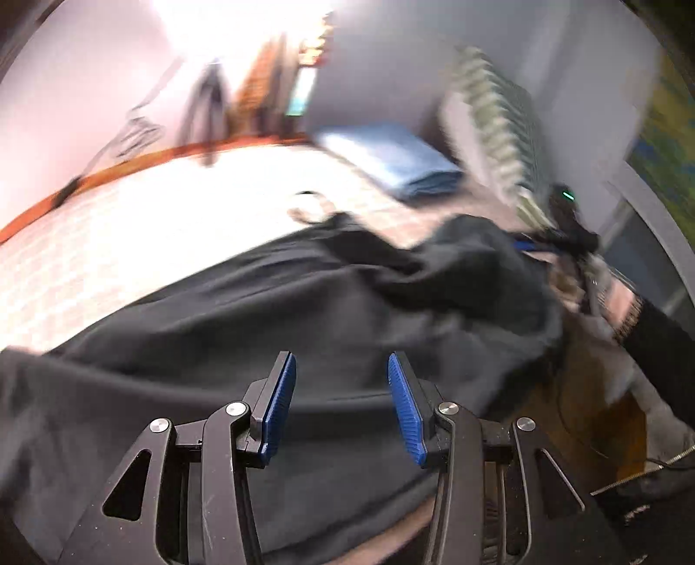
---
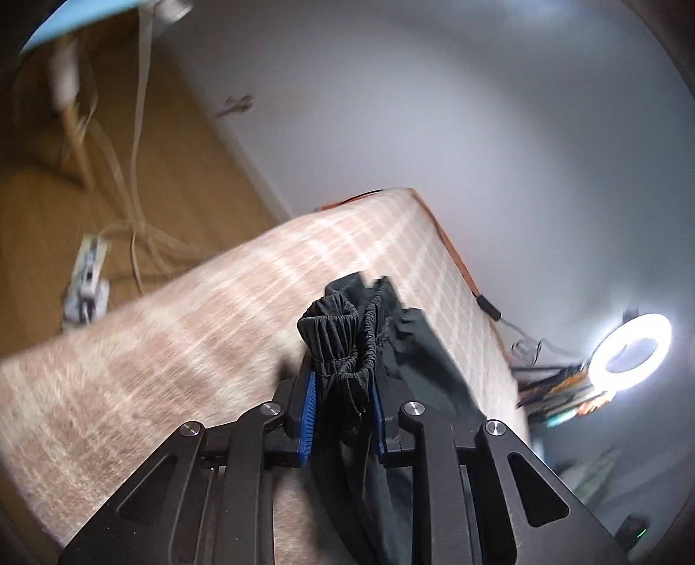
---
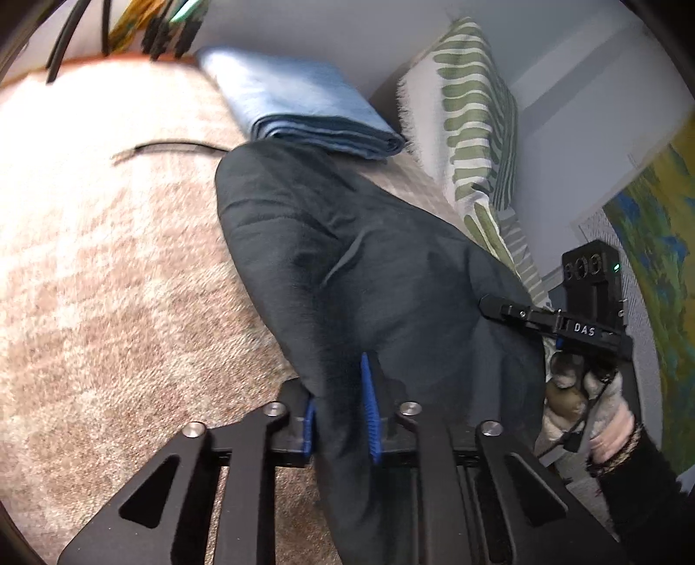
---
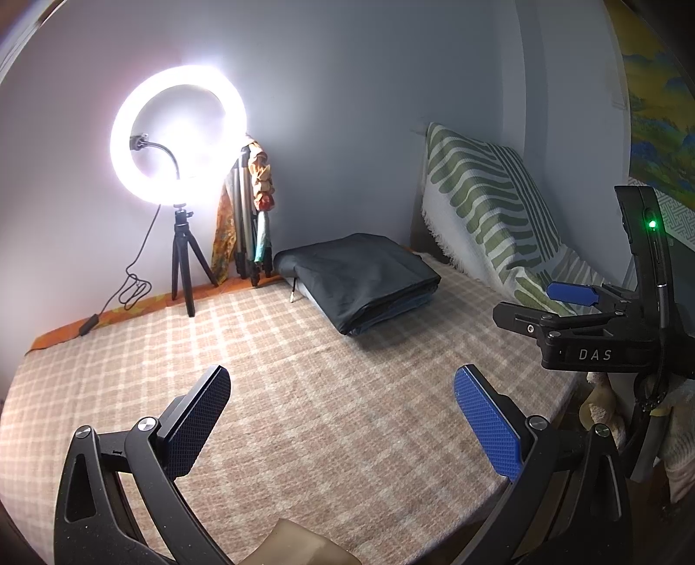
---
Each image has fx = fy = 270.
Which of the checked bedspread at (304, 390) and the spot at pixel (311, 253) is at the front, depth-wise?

The checked bedspread at (304, 390).

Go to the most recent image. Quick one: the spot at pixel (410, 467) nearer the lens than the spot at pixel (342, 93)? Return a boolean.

True

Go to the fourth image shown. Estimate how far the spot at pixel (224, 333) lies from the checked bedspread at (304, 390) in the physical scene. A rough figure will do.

About 20 centimeters.

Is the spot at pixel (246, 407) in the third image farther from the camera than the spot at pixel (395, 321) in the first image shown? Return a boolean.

False

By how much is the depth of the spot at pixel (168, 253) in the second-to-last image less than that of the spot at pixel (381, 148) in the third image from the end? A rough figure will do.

41 centimeters.

